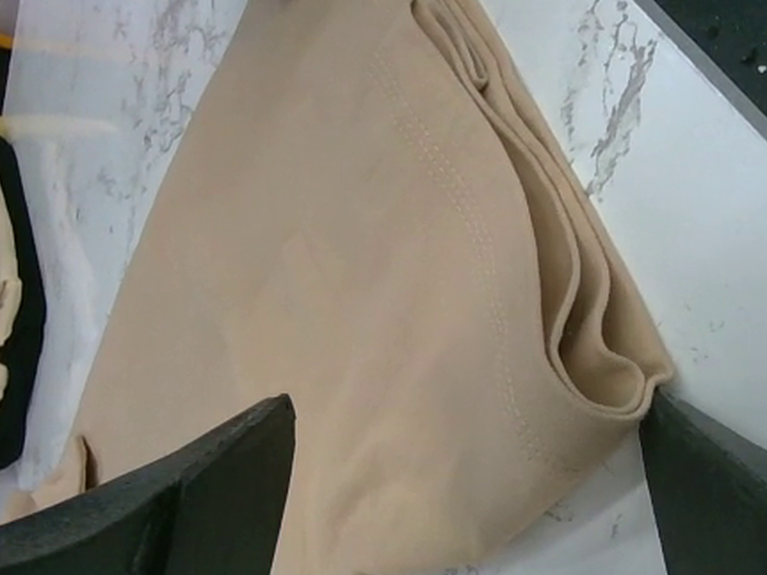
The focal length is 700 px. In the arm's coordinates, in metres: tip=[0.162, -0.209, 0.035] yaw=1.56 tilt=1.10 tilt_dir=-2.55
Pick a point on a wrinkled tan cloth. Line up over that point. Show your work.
Wrinkled tan cloth: pixel (378, 242)
Where the gripper would land: (526, 402)
Error right in the image ≈ -0.066 m
Error up in the image ≈ 0.040 m
Image right, in the arm's axes = (cos(yaw), sin(yaw)) = (cos(1.56), sin(1.56)) = (0.011, 1.000)
Image up, in the arm's axes = (-sin(yaw), cos(yaw)) = (-1.000, 0.011)
Move = error right × image right + error up × image up = -0.066 × (0.011, 1.000) + 0.040 × (-1.000, 0.011) = (-0.041, -0.066) m
Goal = tip + move = (0.162, -0.209) + (-0.041, -0.066) = (0.121, -0.275) m
Length of the move = √((-0.041)² + (-0.066)²) = 0.078 m
Lined up before the move (within 0.02 m)? 0.078 ≥ 0.02, so no
